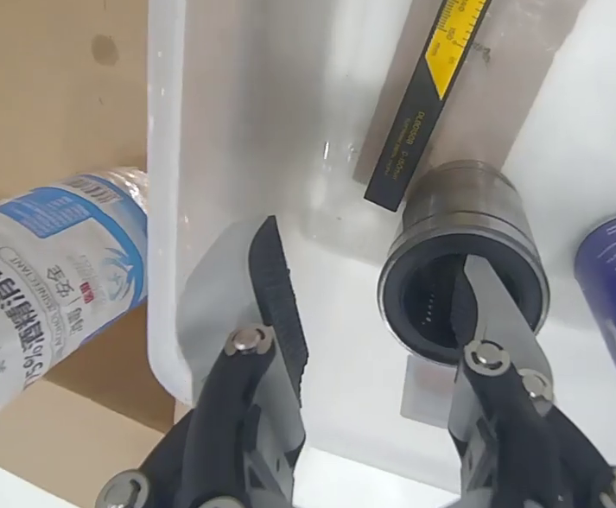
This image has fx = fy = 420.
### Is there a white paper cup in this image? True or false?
False.

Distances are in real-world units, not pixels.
### How far apart, point to point, are the spot at (607, 77) and the spot at (605, 285)?
0.078m.

